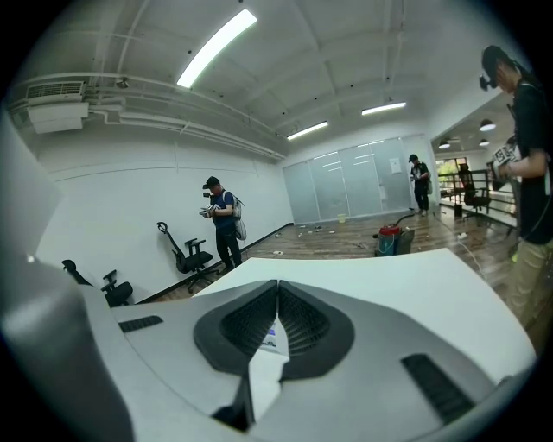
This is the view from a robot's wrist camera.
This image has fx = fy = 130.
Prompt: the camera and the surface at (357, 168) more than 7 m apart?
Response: no

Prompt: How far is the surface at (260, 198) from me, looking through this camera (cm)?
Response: Estimated at 396.7 cm.

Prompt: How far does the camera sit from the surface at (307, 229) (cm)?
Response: Approximately 400.4 cm.

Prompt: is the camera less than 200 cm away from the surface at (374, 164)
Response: no

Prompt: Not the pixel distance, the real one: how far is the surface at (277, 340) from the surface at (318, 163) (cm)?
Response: ~482.3 cm

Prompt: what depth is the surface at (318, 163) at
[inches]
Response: It's roughly 167.9 in from the lens.

